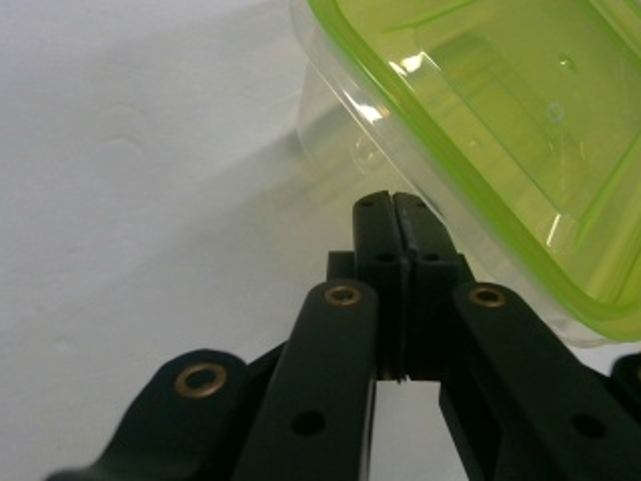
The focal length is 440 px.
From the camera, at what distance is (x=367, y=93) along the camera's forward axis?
0.105 metres

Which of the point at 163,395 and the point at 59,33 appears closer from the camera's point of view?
the point at 163,395

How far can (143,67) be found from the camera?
0.137 meters

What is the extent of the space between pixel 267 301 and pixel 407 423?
2.07 inches

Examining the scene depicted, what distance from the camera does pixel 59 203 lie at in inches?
4.51

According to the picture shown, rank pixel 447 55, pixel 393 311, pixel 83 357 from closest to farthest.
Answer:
pixel 393 311 < pixel 83 357 < pixel 447 55

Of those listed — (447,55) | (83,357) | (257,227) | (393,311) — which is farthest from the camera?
(447,55)

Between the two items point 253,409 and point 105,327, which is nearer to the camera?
point 253,409

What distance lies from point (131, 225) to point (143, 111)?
0.119ft

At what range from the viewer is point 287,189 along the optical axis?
0.451ft

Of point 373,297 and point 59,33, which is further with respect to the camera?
point 59,33

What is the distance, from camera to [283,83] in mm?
153

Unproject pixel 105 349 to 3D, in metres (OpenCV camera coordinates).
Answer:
(-0.050, 0.025, 0.106)

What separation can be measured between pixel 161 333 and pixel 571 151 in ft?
0.590

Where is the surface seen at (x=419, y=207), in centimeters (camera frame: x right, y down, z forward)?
(2.4, -0.8, 10.3)

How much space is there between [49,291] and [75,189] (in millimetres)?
27

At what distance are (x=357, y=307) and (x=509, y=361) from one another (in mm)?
25

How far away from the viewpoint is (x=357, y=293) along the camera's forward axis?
0.077 m

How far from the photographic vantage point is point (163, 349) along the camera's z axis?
109mm

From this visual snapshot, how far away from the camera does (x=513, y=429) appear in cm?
5.3

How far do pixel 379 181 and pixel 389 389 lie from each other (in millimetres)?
65

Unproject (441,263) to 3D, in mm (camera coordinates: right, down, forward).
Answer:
(23, 4, 79)

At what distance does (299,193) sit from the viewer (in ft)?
0.455
